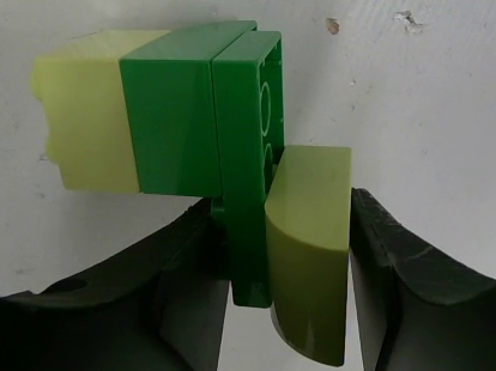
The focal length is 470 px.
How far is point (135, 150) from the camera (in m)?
0.103
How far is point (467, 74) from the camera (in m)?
0.172
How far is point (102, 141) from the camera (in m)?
0.103
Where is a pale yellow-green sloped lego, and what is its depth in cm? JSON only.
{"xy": [308, 199], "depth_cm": 10.8}
